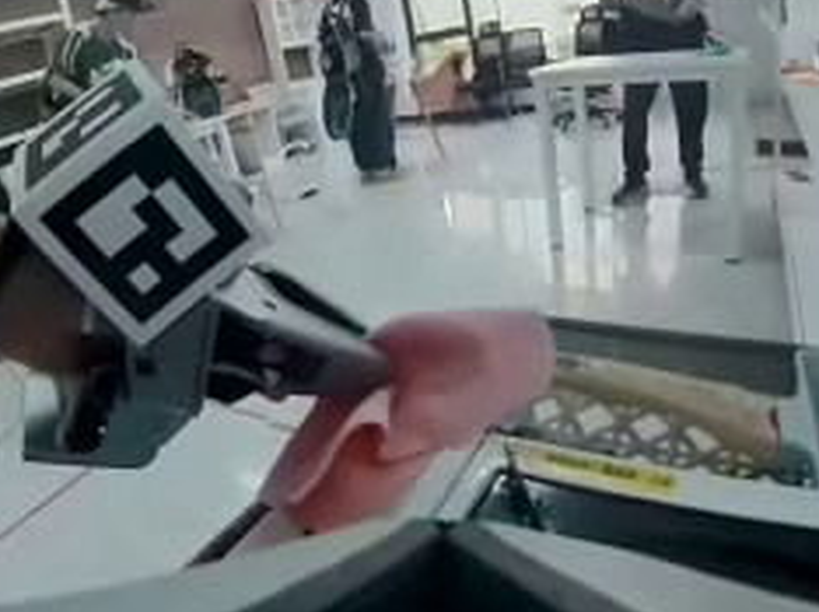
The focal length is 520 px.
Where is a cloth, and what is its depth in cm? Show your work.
Pixel: (418, 393)
Opposite edges: (273, 503), (524, 313)
Size in pixels = sqrt((524 - 273)^2 + (503 - 313)^2) = 315 px
Actual size ≈ 16.2 cm
Depth = focal length * actual size / size in pixels = 520 * 16.2 / 315 = 26.7 cm
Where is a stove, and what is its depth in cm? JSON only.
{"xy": [796, 568], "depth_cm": 15.4}
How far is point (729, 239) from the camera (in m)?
2.001
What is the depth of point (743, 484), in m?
0.191
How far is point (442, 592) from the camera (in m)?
0.096
